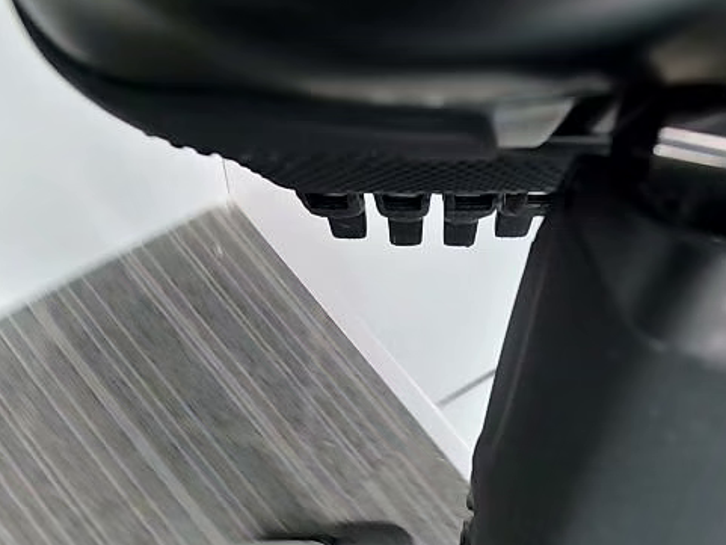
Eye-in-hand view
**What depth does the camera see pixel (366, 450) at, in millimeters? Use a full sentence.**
Along the camera's viewing axis, pixel (366, 450) is 595 millimeters out.

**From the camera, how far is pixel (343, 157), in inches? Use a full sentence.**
The z-distance from the camera to pixel (343, 157) is 2.5 inches.

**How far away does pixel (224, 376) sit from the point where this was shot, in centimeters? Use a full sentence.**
Pixel (224, 376) lies at roughly 61.1 centimeters from the camera.

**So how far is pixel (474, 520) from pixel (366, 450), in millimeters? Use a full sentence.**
Pixel (366, 450) lies at a distance from pixel (474, 520) of about 577 millimeters.

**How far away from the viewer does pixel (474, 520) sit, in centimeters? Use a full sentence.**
Pixel (474, 520) sits 5.6 centimeters from the camera.

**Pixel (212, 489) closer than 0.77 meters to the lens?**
Yes.

